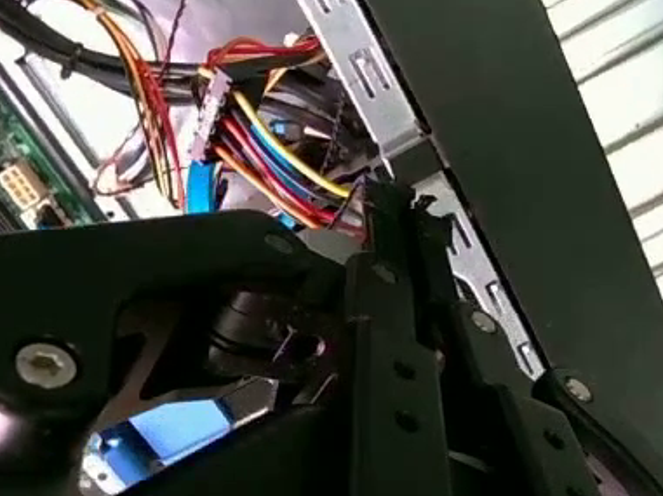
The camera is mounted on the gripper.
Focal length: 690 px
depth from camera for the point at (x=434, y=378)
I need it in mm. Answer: roughly 94 mm
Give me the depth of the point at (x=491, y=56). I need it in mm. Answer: roughly 162 mm
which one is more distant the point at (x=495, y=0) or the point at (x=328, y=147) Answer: the point at (x=328, y=147)
